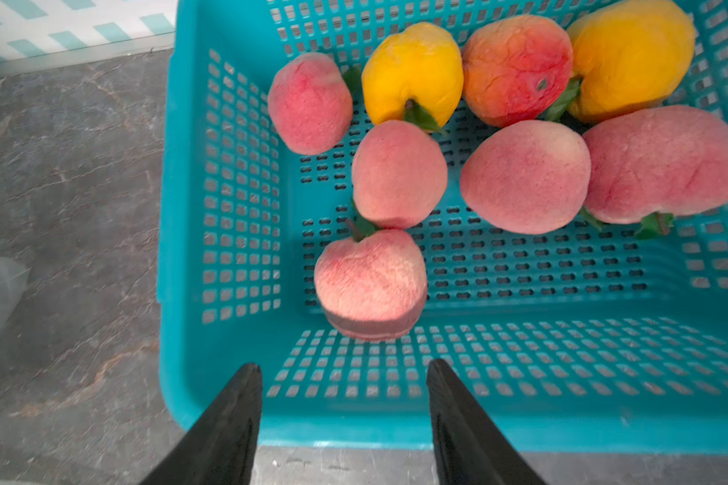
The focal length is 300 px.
Is the teal basket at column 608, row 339 beyond where the jaws end up after a 20 cm advance along their pointing direction?
A: Yes
B: No

B

What's the sideways correction so the jaws line up with the teal basket?
A: left by 16.0 cm
B: right by 16.0 cm

B

